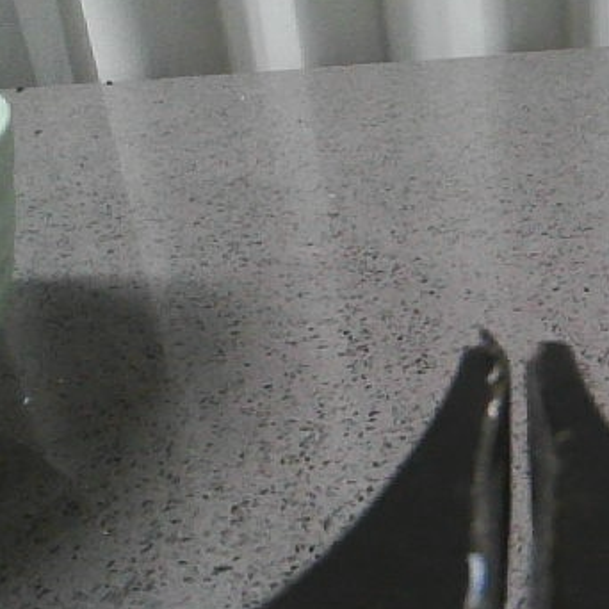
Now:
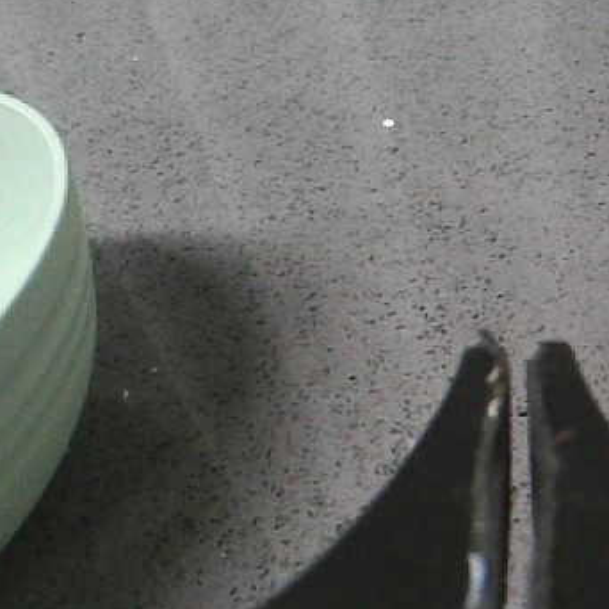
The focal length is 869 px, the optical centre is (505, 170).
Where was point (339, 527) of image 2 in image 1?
[235, 509]
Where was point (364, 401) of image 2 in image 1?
[276, 405]
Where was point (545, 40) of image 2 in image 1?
[489, 140]
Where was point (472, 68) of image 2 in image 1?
[418, 158]
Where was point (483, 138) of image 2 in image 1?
[422, 206]
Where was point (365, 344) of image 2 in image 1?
[285, 360]
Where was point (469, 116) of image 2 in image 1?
[411, 191]
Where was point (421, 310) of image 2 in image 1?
[345, 334]
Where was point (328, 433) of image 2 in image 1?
[235, 431]
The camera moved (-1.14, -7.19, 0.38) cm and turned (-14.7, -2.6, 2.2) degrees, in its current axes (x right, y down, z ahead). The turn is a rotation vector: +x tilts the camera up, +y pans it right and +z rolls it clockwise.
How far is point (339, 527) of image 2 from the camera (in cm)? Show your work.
Same point in image 1: (235, 509)
Lens distortion: small
Without the rotation = (235, 509) rotated by (14.7, 2.6, -2.2) degrees = (301, 277)
Parallax in y = 277 - 527 = -250 px
Pixels from centre = 277 - 170 = 107 px
Depth = (focal length * move down - pixels from centre * move ahead) / parallax = (869 * (-7.19) - 107 * 0.38) / (-250) = (-6248.11 - 40.66) / (-250) = -6288.77 / (-250) = 25.2 cm
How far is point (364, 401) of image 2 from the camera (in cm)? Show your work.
Same point in image 1: (276, 405)
Lens distortion: small
Without the rotation = (276, 405) rotated by (14.7, 2.6, -2.2) degrees = (330, 183)
Parallax in y = 183 - 401 = -218 px
Pixels from centre = 183 - 170 = 13 px
Depth = (focal length * move down - pixels from centre * move ahead) / parallax = (869 * (-7.19) - 13 * 0.38) / (-218) = (-6248.11 - 4.94) / (-218) = -6253.05 / (-218) = 28.7 cm
